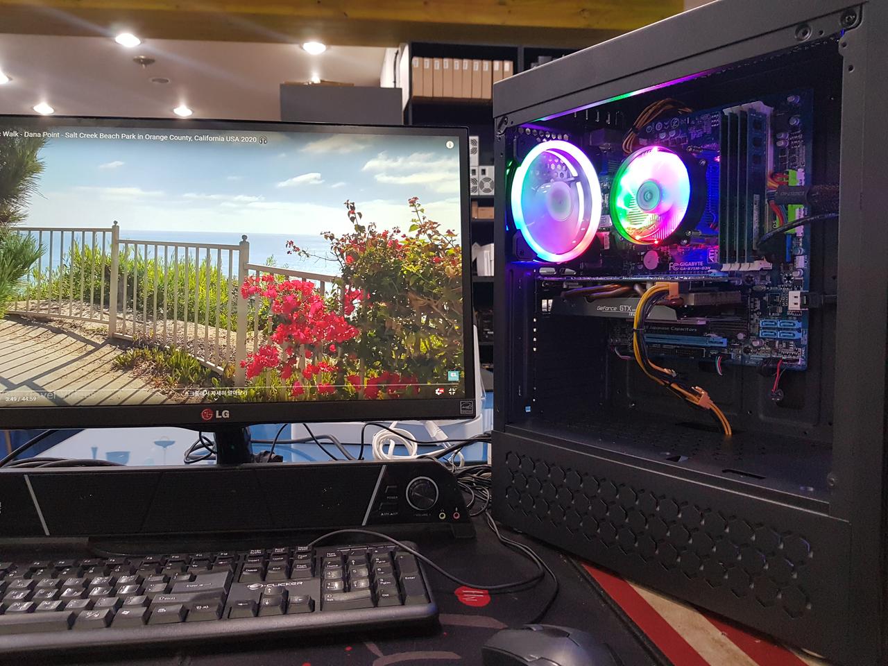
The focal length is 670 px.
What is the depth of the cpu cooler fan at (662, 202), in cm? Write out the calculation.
Edge pixels: (656, 145), (656, 246)
Physical size ≈ 9.9 cm
Size in pixels = 246 - 145 = 101 px
Depth = focal length × physical size / size in pixels = 670 × 9.9 / 101 = 65.7 cm
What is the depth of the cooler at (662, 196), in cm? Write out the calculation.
Edge pixels: (655, 145), (655, 246)
Physical size ≈ 9.9 cm
Size in pixels = 246 - 145 = 101 px
Depth = focal length × physical size / size in pixels = 670 × 9.9 / 101 = 65.7 cm
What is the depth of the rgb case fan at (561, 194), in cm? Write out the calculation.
Edge pixels: (556, 139), (556, 263)
Physical size ≈ 12.8 cm
Size in pixels = 263 - 139 = 124 px
Depth = focal length × physical size / size in pixels = 670 × 12.8 / 124 = 69.2 cm
